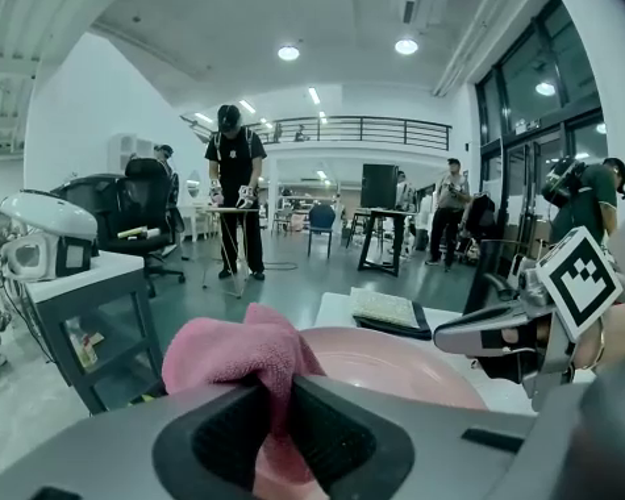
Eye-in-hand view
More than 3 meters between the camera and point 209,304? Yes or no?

No.

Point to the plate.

409,373

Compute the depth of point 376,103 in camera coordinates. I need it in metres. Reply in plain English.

I'd say 5.33 meters.

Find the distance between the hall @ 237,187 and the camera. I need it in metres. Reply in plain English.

It's 1.62 meters away.

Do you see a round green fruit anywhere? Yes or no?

No.

